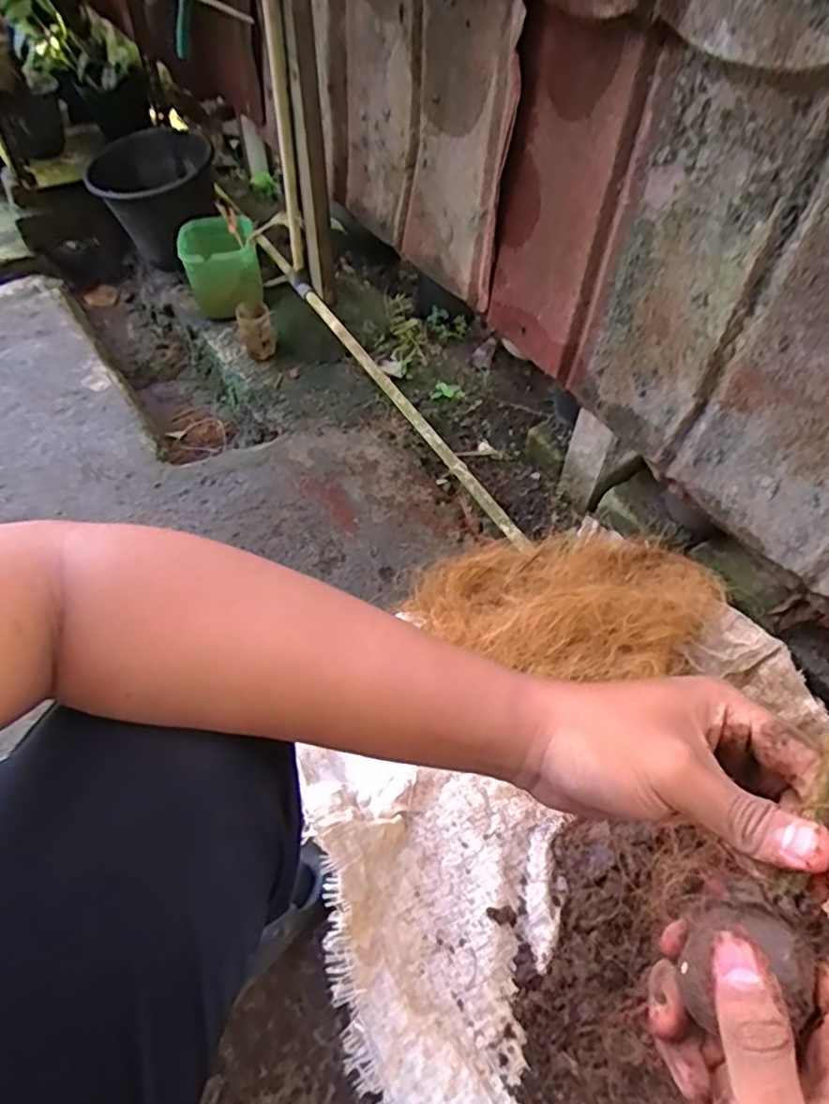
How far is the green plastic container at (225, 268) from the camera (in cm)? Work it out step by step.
Endpoints: (219, 216), (219, 321)
Actual size ≈ 21.3 cm
Size in pixels = 321 − 216 = 105 px
Focal length ≈ 640 px
Distance = focal length × actual size / size in pixels = 640 × 21.3 / 105 = 129.8 cm
